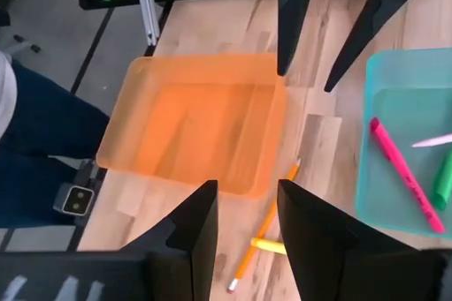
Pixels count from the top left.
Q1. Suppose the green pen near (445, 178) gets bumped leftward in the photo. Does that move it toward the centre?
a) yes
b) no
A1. a

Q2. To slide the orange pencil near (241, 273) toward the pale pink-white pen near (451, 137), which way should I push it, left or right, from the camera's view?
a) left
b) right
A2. b

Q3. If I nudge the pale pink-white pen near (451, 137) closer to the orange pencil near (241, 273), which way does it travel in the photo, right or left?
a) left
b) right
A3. a

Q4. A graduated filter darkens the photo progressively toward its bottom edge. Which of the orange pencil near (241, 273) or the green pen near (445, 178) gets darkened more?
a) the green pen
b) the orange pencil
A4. b

